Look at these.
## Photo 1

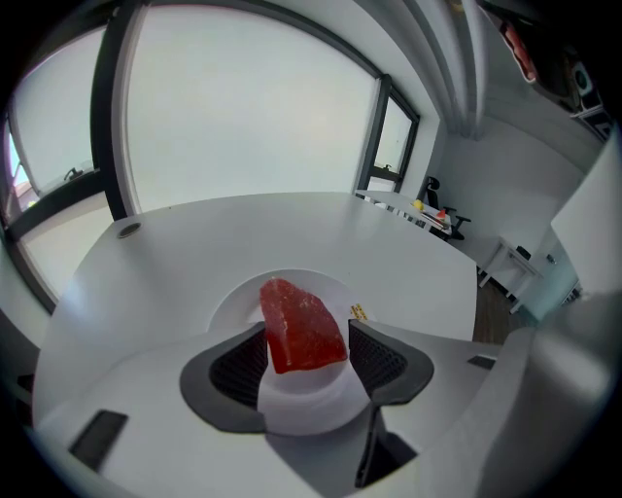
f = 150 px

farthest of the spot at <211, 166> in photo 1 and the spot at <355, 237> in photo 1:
spot at <211, 166> in photo 1
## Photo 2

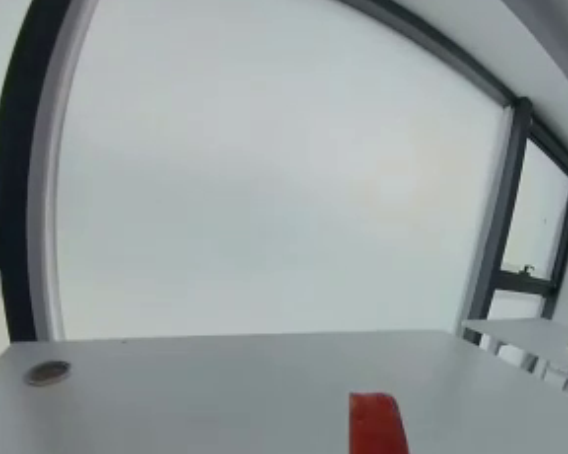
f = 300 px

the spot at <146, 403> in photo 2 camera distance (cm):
30.9
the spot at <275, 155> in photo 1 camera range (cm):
73.8
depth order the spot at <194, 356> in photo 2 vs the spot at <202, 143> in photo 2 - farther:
spot at <202, 143> in photo 2
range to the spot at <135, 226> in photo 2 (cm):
79.0
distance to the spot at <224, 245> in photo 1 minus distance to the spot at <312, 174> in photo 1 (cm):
-72.7
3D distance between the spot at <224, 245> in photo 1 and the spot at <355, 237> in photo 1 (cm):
26.9
